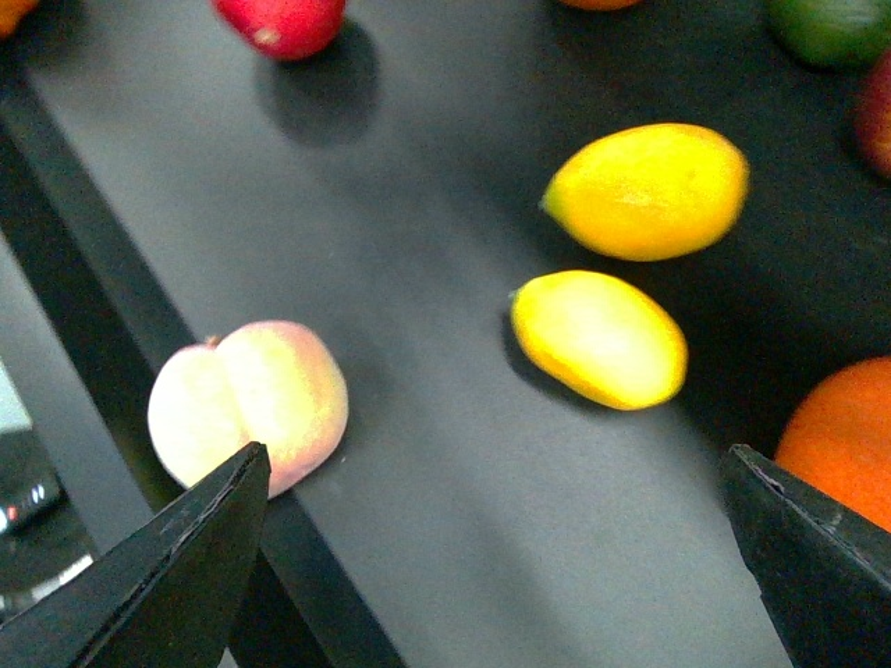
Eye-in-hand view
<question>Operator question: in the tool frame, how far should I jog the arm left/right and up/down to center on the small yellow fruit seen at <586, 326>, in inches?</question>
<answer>2.2 in right, 1.9 in down</answer>
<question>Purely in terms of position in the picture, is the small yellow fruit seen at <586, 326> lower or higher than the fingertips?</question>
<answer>higher</answer>
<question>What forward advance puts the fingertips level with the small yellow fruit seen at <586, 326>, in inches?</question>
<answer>5.6 in</answer>
